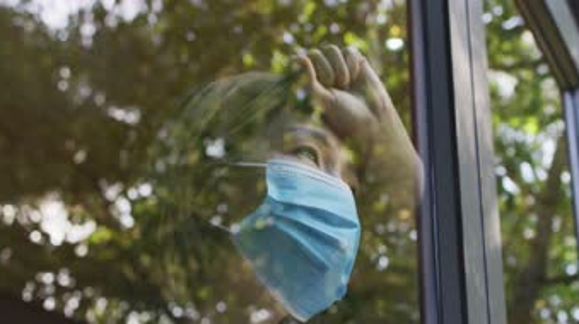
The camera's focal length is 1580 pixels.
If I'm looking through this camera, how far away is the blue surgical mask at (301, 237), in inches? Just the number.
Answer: 53.1
